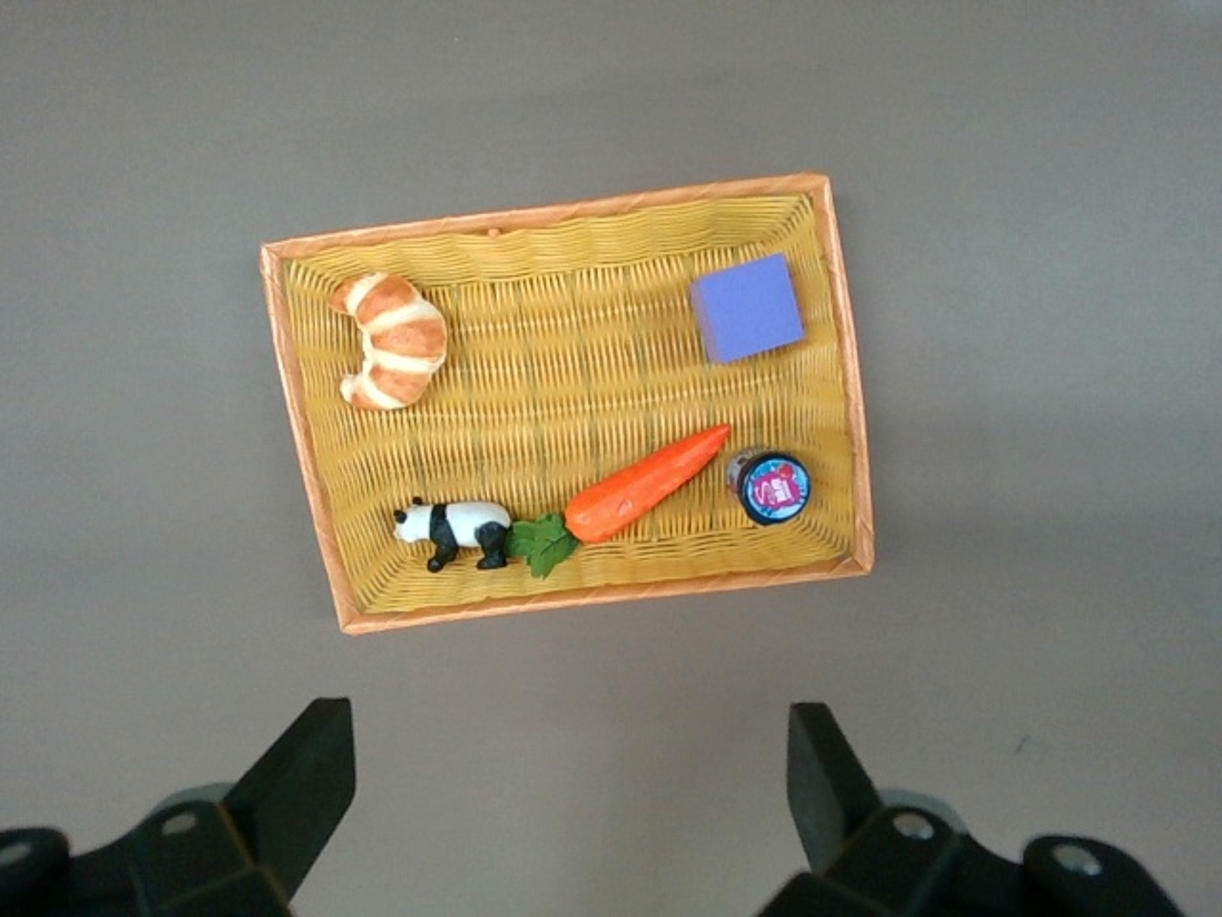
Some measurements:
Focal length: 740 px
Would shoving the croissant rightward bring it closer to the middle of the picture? Yes.
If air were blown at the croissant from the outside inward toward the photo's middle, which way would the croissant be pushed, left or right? Right.
